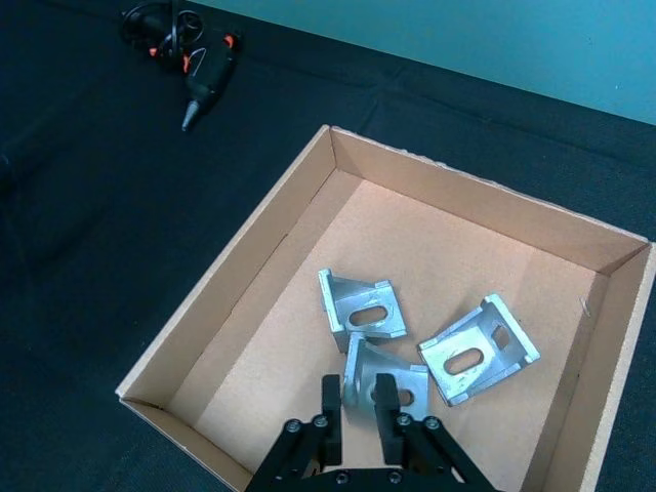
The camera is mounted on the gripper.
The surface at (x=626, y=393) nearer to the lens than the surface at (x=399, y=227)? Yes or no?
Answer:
Yes.
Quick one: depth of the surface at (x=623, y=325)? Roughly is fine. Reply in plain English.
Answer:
The surface at (x=623, y=325) has a depth from the camera of 19 centimeters.
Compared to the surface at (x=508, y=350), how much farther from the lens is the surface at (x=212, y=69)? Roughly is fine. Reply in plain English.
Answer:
With the surface at (x=508, y=350) set to zero depth, the surface at (x=212, y=69) sits at 15 centimeters.
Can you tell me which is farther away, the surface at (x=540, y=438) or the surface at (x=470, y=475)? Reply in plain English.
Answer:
Between the surface at (x=540, y=438) and the surface at (x=470, y=475), the more distant from the lens is the surface at (x=540, y=438).
